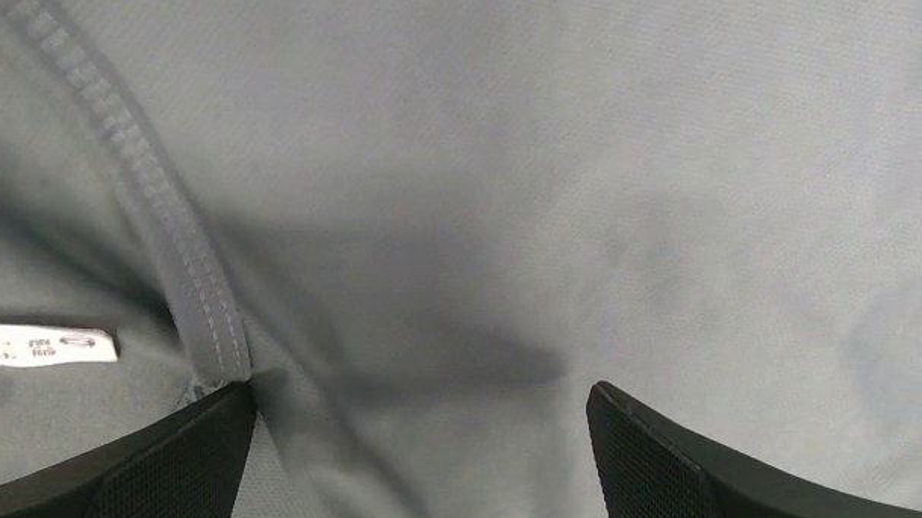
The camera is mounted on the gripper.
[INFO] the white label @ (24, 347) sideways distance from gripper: 9 cm to the left
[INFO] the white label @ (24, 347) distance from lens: 14 cm
